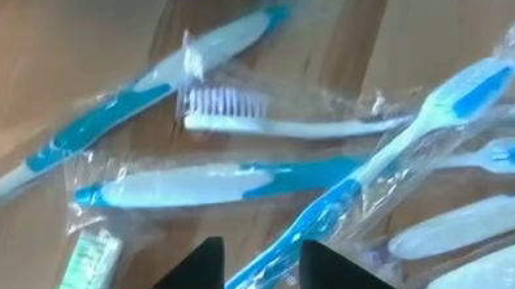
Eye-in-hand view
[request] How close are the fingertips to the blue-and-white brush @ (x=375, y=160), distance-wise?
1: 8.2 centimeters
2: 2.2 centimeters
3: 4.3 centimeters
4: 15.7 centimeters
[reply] 1
